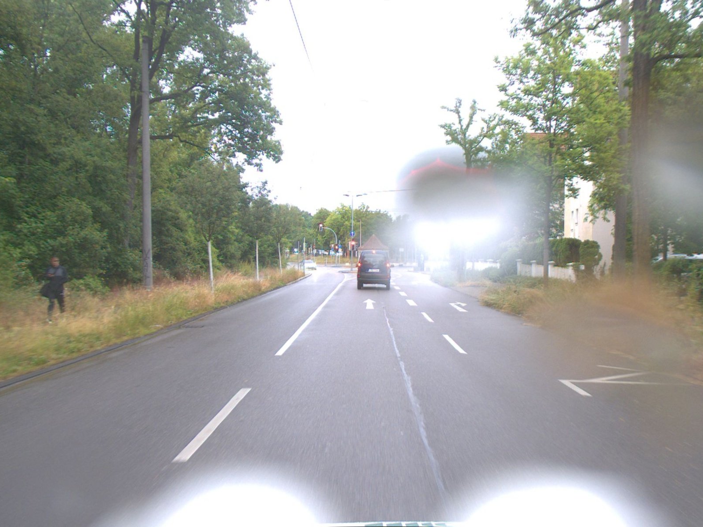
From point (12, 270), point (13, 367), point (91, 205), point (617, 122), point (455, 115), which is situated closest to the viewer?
point (13, 367)

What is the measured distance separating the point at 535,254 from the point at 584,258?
786cm

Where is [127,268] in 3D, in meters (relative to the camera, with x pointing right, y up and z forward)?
(-10.10, -0.20, 32.54)

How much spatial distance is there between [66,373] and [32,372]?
1293 millimetres

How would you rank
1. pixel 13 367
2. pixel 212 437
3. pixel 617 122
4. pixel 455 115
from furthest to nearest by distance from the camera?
pixel 455 115, pixel 617 122, pixel 13 367, pixel 212 437

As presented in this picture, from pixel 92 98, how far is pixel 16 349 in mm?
38524

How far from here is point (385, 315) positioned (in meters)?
19.8

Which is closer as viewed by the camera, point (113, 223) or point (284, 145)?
point (113, 223)

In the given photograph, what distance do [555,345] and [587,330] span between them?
1.42 metres

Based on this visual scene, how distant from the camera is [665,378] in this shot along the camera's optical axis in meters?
10.1

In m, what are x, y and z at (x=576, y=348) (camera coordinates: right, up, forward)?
(4.27, -1.54, 13.27)

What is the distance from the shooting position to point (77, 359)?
11.8 meters

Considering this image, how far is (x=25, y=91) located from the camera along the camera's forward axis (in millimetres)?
27638

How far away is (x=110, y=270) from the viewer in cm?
3257

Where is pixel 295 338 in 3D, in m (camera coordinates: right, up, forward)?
(-1.14, -1.45, 14.45)

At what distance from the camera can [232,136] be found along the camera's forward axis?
1487 inches

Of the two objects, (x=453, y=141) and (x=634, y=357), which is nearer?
(x=634, y=357)

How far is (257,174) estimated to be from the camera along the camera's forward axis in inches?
1474

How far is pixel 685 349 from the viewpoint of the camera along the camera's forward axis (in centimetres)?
984

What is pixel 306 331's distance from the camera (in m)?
15.9

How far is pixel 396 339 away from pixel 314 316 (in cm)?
572

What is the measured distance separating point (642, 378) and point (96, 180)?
90.9 ft

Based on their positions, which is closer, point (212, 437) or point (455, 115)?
point (212, 437)
